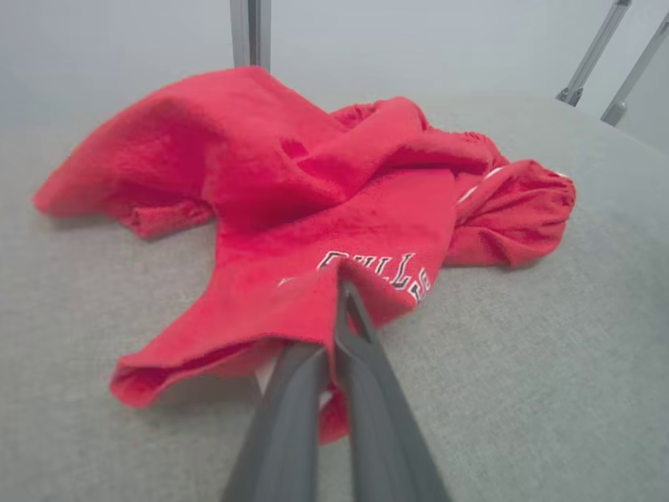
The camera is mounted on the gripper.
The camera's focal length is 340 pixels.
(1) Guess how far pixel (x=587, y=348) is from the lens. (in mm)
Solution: approx. 189 mm
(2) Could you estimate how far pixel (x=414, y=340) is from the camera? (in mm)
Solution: approx. 174 mm
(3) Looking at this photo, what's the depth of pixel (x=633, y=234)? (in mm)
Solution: approx. 273 mm
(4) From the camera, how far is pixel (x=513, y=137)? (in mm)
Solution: approx. 388 mm
